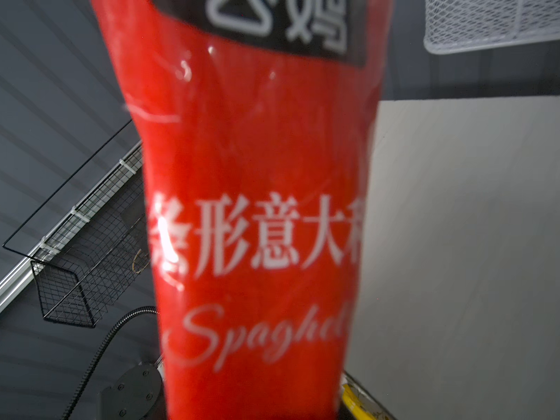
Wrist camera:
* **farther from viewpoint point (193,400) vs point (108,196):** point (108,196)
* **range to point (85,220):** 420 millimetres
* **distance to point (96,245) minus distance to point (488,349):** 350 millimetres
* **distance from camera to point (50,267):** 398 millimetres
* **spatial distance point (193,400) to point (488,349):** 120 millimetres
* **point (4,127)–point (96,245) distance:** 240 millimetres
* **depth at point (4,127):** 331 millimetres
